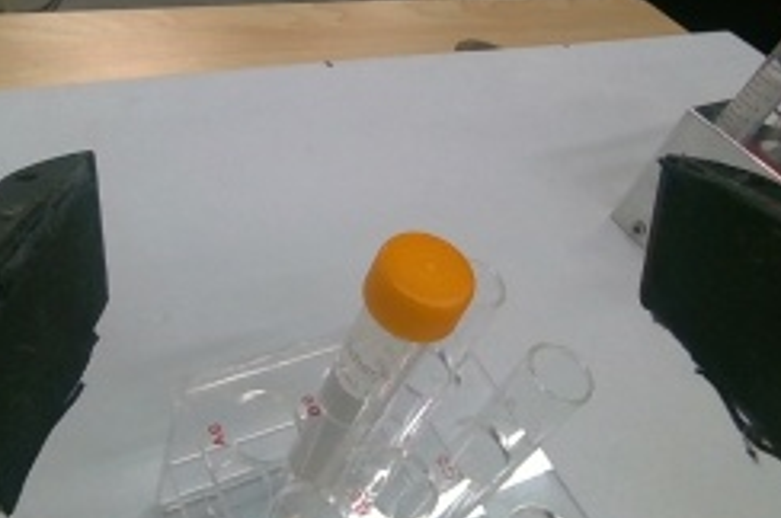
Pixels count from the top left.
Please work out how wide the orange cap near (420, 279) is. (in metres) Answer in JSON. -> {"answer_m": 0.020}
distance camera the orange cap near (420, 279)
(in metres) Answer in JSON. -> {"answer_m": 0.136}
